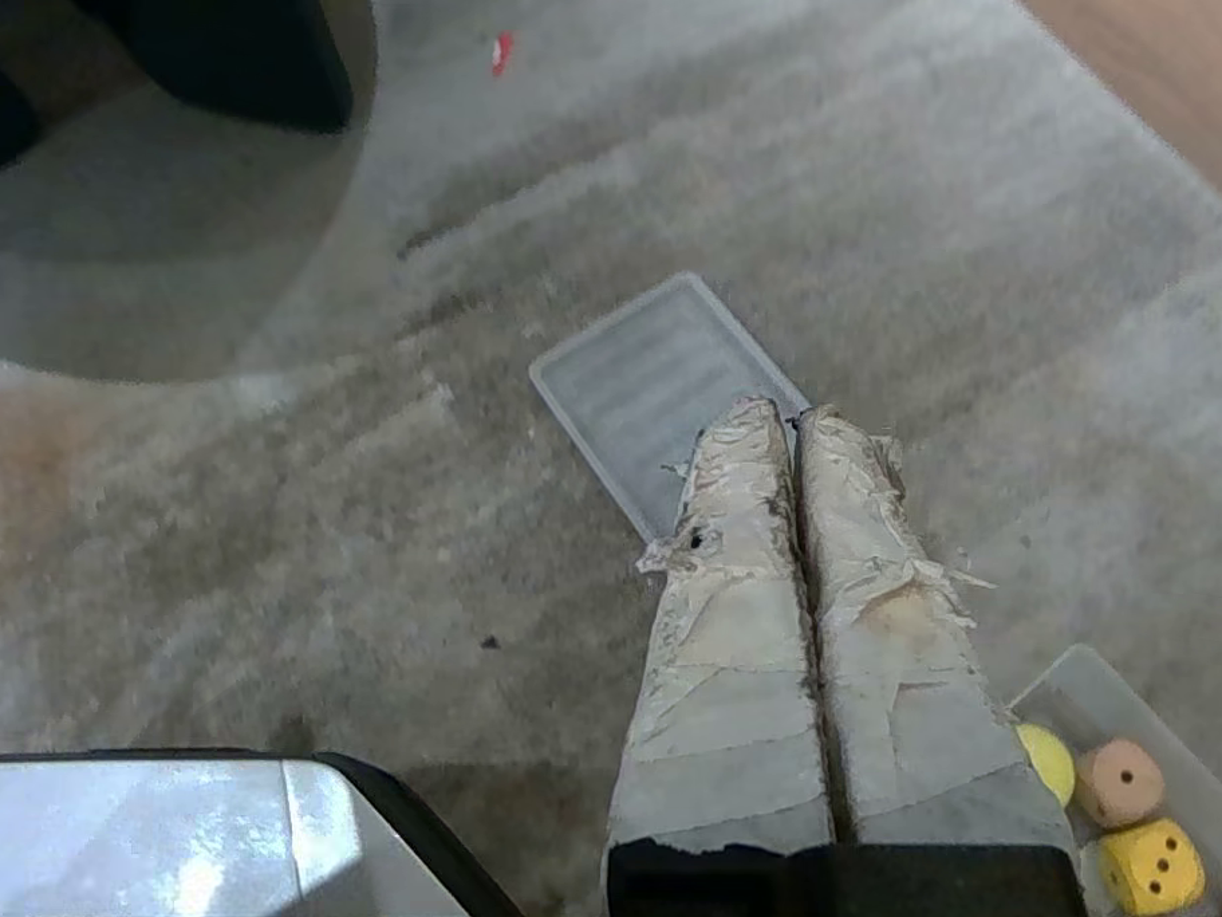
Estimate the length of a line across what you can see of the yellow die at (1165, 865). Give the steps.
Real span ≈ 5.8 cm
Edge pixels: (1109, 883), (1197, 855)
Apparent span = √((1197 - 1109)² + (883 - 855)²) = 92 px
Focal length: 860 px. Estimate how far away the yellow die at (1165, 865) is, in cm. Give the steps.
Depth = focal length × real span / apparent span = 860 × 5.8 / 92 = 54.2 cm
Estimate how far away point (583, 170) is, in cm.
87.1
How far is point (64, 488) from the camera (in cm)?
76.7
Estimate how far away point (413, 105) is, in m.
0.925
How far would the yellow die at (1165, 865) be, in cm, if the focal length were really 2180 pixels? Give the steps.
Depth = focal length × real span / apparent span = 2180 × 5.8 / 92 = 137.4 cm
